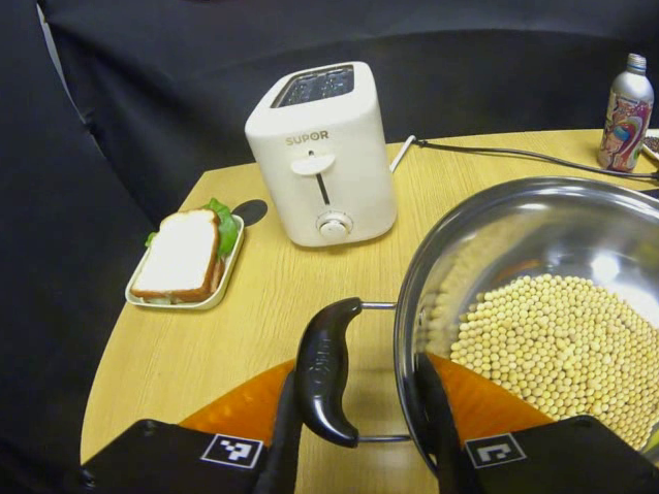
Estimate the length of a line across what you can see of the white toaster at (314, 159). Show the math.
True span ≈ 11.2 cm
Edges: (259, 171), (385, 145)
Apparent span = √((385 - 259)² + (171 - 145)²) = 129 px
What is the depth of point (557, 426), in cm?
6.8
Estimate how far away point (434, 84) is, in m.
0.525
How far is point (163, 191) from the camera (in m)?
0.570
